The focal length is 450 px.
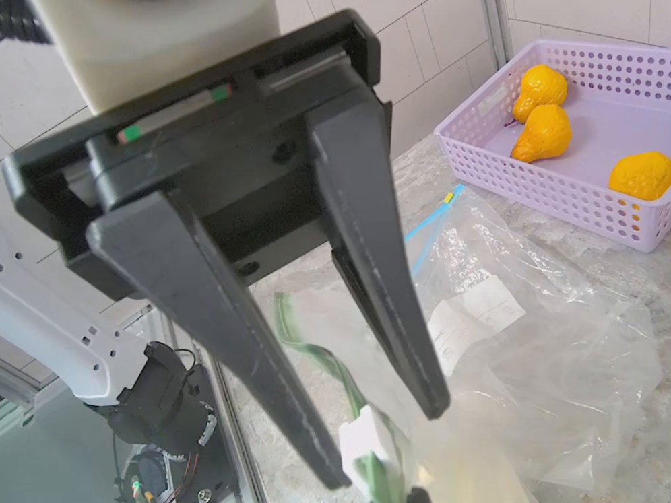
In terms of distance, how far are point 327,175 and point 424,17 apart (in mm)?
798

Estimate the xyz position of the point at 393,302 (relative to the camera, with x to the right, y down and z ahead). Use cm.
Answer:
(1.7, 1.4, 12.9)

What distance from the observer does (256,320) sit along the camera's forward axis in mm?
124

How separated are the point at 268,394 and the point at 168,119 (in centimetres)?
7.3

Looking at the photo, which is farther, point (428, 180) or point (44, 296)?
point (428, 180)

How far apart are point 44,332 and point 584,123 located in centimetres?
71.8

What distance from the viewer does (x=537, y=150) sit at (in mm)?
622

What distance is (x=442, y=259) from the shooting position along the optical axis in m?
0.612

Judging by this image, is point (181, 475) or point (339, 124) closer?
point (339, 124)

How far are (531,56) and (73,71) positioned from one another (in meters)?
0.756

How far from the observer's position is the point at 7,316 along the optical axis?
42.1 centimetres

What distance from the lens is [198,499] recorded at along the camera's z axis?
0.539 meters

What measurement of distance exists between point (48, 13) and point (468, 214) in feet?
2.023

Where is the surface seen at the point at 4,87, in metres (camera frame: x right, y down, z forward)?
(-0.422, -0.200, 0.653)

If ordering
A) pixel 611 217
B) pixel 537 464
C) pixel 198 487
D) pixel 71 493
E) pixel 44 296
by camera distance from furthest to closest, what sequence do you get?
pixel 71 493
pixel 198 487
pixel 611 217
pixel 44 296
pixel 537 464

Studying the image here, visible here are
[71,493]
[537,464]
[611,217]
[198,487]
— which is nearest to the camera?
[537,464]

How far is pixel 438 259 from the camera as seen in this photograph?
61.7cm

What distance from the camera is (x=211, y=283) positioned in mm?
122

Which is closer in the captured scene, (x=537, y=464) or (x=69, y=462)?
(x=537, y=464)

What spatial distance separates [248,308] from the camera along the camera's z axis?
124mm

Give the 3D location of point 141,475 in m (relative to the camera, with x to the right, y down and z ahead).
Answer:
(-0.229, 0.252, 0.586)

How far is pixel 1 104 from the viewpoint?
2.170 ft
